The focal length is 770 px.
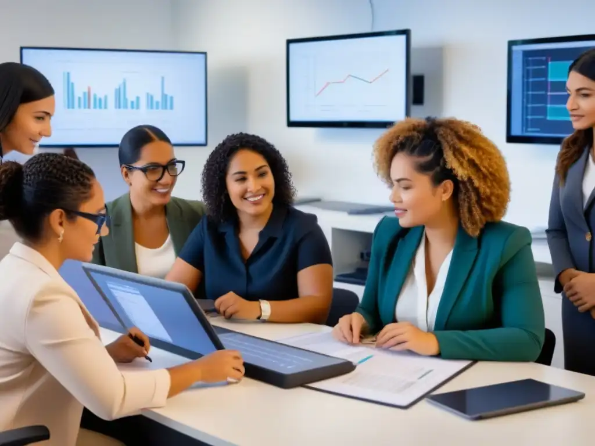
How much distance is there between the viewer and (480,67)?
397 cm

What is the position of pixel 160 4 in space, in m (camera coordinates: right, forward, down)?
(-1.00, 5.56, -1.59)

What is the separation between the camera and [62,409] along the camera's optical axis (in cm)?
165

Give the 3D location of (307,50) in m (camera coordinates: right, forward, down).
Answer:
(0.06, 4.59, -1.03)

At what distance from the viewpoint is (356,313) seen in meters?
2.12

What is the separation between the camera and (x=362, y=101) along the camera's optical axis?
4.36 m

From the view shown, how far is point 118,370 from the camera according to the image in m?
1.54

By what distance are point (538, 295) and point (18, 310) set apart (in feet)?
4.14

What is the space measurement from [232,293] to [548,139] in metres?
2.02

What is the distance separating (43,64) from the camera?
4773mm

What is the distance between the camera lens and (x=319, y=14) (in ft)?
15.4

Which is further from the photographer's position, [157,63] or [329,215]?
[157,63]

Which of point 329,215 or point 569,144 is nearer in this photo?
point 569,144

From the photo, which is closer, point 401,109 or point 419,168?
point 419,168

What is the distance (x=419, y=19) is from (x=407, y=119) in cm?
220

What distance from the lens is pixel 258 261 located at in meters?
2.44

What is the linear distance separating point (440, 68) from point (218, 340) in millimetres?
2781

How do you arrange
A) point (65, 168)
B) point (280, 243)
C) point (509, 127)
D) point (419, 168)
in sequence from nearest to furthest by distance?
point (65, 168)
point (419, 168)
point (280, 243)
point (509, 127)

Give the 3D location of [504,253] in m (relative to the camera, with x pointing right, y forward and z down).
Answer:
(0.53, 1.97, 0.08)

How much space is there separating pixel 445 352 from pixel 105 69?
3.70 metres

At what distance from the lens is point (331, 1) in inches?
182

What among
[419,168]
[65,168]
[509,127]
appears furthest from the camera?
[509,127]

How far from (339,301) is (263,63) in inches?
113
